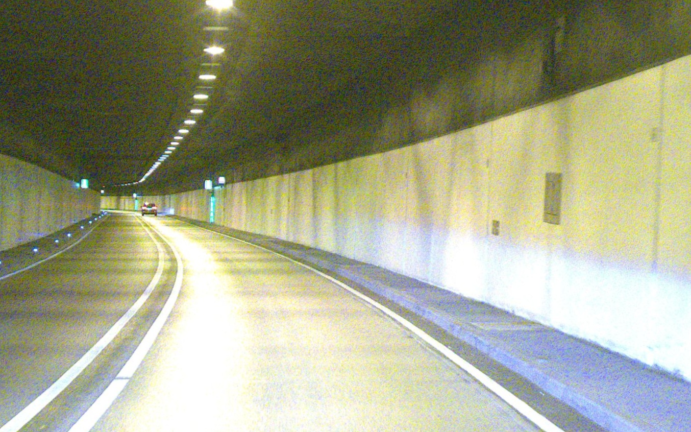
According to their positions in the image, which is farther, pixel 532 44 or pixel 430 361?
pixel 532 44

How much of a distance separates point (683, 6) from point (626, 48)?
2.28 metres

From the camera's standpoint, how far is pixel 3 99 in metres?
44.5

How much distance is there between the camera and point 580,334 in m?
18.8

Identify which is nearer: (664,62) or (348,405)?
(348,405)

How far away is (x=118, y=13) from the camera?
31040mm

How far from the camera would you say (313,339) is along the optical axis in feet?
65.8

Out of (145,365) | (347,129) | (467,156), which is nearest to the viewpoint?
(145,365)

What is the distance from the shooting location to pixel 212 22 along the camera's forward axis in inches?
1269

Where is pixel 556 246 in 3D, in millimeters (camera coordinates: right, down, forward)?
(2492, 363, 20669)

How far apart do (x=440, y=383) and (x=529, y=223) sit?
791cm

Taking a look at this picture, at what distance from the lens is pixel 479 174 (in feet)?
90.5

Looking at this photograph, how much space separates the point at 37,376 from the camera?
15.1 meters

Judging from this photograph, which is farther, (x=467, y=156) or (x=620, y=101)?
(x=467, y=156)

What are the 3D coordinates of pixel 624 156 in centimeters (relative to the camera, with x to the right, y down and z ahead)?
(274, -58, 1715)

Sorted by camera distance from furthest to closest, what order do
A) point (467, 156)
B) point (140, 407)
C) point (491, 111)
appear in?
1. point (467, 156)
2. point (491, 111)
3. point (140, 407)

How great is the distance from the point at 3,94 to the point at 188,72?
473cm

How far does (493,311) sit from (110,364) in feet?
28.1

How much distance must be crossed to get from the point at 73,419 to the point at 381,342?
7.68m

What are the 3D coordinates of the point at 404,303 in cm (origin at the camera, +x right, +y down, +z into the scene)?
(94, 138, 2784)

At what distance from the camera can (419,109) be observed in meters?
36.5

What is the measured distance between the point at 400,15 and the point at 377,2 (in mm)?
1968

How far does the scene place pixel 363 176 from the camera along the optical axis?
155ft
